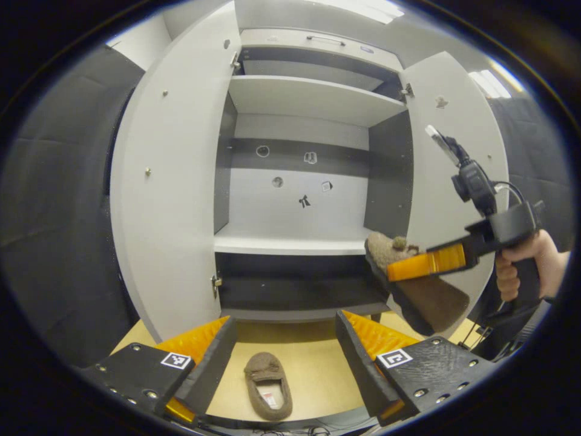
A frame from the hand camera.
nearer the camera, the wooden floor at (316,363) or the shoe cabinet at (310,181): wooden floor
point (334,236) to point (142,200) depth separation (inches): 15.9
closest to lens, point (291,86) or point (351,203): point (291,86)
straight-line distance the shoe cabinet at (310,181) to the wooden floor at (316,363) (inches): 25.7
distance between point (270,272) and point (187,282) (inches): 18.1
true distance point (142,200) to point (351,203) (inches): 26.4
